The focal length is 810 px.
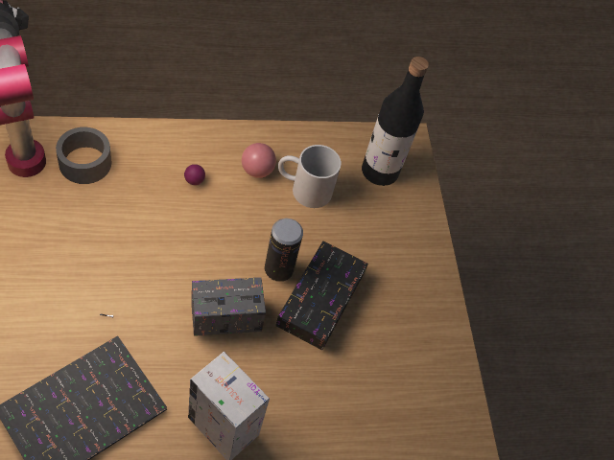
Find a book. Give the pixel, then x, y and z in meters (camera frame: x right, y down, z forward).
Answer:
(82, 406), at (-0.353, 0.278, 1.253)

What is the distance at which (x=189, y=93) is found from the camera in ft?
8.361

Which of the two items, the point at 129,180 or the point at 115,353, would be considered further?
the point at 129,180

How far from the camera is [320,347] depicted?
1.370 metres

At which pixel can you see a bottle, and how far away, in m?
(395, 127), 1.440 m

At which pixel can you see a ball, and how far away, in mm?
(195, 174), 1491 mm

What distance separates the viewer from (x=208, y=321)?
131.7 cm

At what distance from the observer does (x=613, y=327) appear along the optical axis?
2.307 metres

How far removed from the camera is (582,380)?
220.1 cm

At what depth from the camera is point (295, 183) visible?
4.961 feet

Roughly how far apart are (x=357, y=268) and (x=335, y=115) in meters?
1.236

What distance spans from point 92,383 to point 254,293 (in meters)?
0.297

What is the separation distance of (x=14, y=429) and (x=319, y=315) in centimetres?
51.8

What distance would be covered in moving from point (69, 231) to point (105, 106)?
1.128 meters

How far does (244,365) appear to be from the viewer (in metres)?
1.341

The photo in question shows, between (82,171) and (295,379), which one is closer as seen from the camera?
(295,379)

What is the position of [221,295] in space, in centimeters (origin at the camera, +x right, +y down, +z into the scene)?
(-14.1, 10.8, 132.2)

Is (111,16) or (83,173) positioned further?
(111,16)

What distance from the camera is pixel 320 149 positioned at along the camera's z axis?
4.923 ft

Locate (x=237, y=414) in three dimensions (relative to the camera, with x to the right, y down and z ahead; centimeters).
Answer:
(-9.7, 25.8, 112.4)
